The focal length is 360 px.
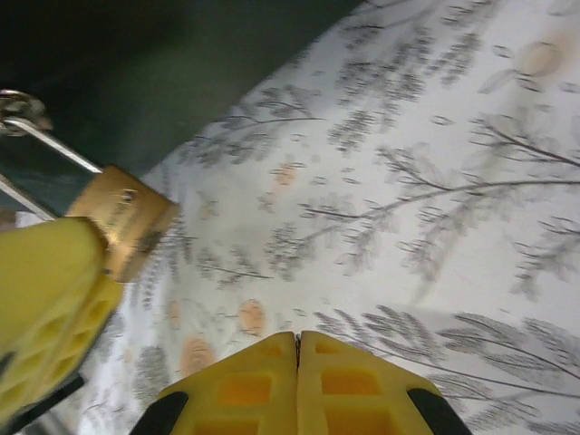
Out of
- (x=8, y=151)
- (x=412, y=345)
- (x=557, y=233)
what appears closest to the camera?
(x=557, y=233)

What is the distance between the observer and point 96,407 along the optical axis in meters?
0.298

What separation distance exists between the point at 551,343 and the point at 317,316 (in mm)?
77

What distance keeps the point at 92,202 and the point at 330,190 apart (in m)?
0.083

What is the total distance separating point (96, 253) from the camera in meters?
0.103

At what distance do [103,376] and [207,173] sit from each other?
21.2 cm

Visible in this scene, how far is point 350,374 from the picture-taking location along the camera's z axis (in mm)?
71

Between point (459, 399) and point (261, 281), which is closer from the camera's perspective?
point (459, 399)

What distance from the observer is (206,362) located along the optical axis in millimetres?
193

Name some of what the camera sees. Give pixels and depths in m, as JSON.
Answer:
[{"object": "brass padlock", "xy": [122, 217], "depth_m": 0.106}]

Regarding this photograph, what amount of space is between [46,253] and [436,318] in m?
0.116

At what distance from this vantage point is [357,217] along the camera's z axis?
13.1 centimetres

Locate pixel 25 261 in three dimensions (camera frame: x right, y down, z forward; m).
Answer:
(-0.072, 0.012, 0.095)

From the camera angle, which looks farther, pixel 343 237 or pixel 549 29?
pixel 343 237

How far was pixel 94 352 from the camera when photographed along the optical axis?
306 millimetres

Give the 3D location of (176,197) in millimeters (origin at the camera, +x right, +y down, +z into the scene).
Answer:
(-73, -13, 221)

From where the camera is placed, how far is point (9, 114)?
11.5cm

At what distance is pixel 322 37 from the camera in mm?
146
